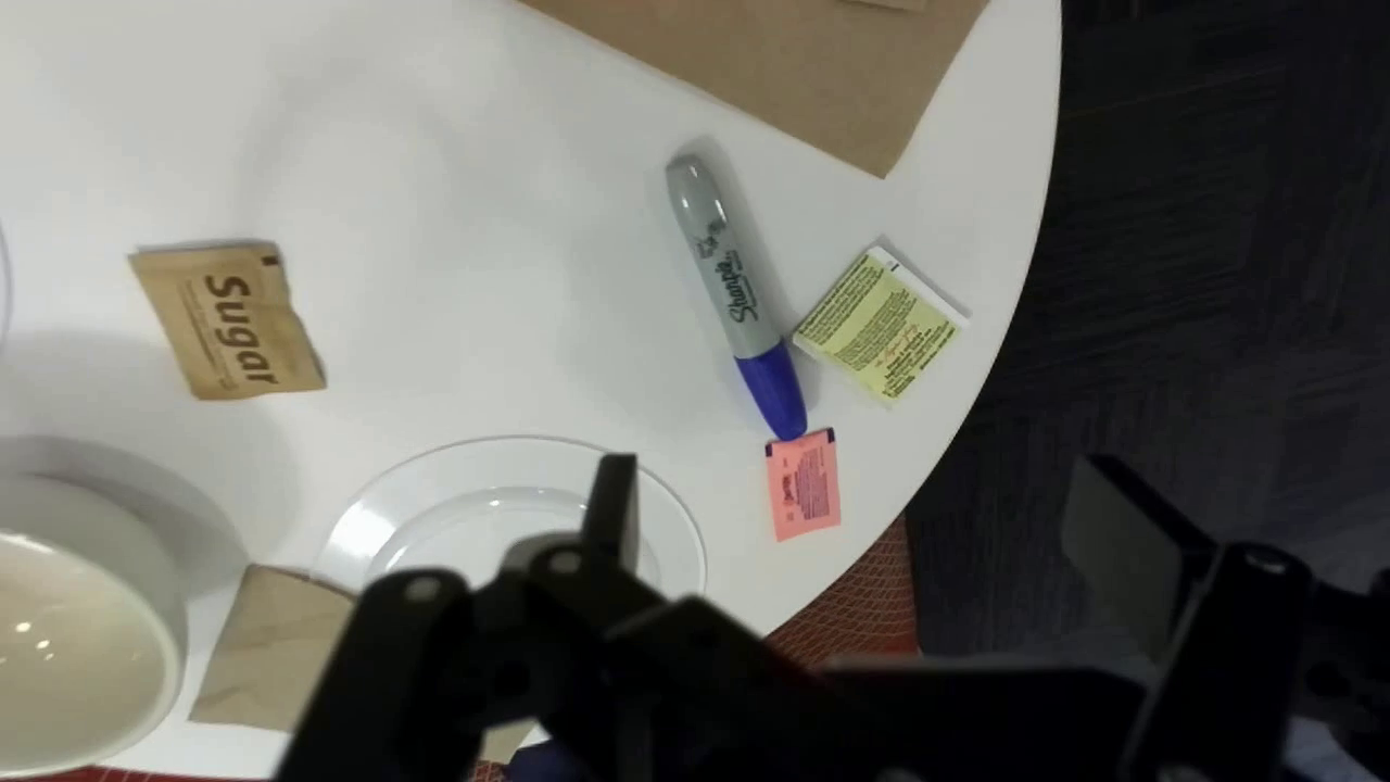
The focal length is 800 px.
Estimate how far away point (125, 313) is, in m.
0.295
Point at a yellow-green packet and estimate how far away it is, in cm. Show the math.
Position in the image: (881, 326)
Edge pixels: (842, 370), (920, 279)
Span in pixels = √((920 − 842)² + (370 − 279)²) = 120 px
True span ≈ 5.4 cm
Distance = focal length × true span ÷ span in pixels = 800 × 5.4 ÷ 120 = 36.0 cm
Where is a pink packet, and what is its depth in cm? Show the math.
Position in the image: (806, 488)
Edge pixels: (768, 489), (838, 479)
Span in pixels = √((838 − 768)² + (489 − 479)²) = 71 px
True span ≈ 3.7 cm
Distance = focal length × true span ÷ span in pixels = 800 × 3.7 ÷ 71 = 41.7 cm
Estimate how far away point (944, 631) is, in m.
1.707
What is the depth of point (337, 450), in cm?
34.0
